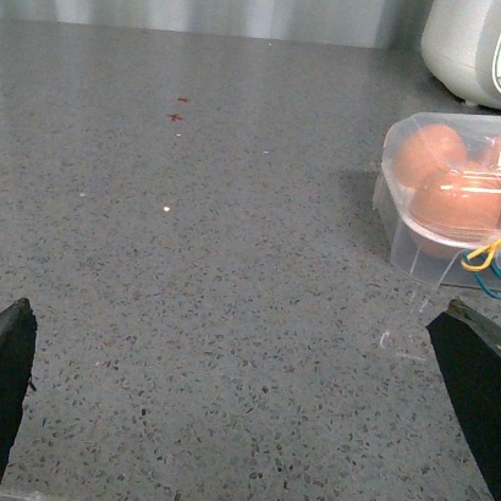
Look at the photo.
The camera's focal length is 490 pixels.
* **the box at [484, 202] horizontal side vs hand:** right
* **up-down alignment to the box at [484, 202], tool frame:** down 4.8 centimetres
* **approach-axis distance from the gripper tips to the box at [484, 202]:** 14.0 centimetres
